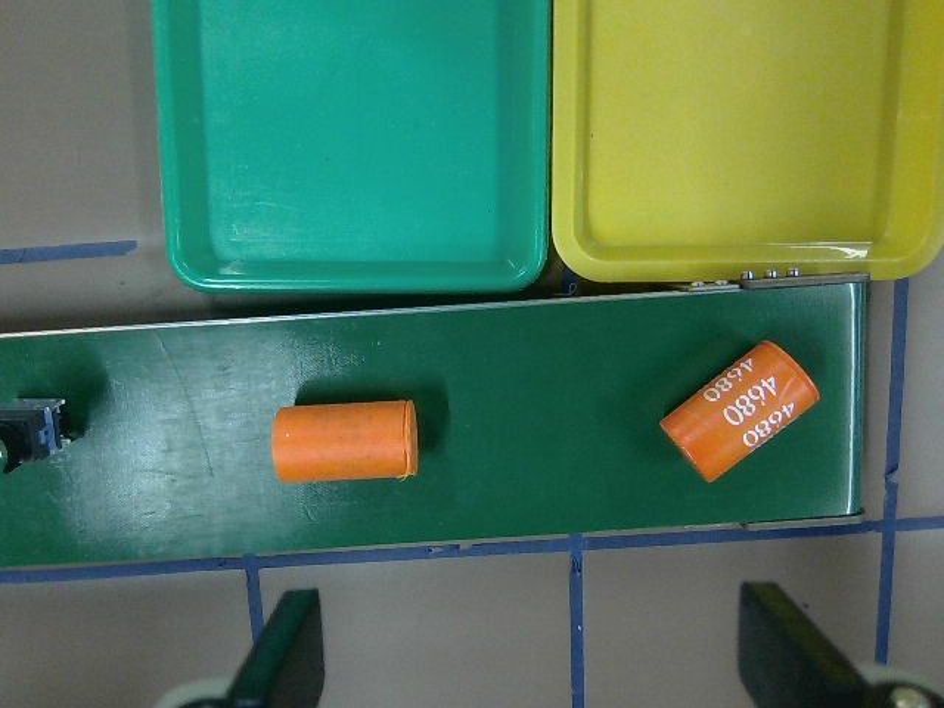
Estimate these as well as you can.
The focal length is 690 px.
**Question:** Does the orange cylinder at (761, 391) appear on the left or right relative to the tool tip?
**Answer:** Right

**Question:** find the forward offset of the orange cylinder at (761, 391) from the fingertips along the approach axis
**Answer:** 248 mm

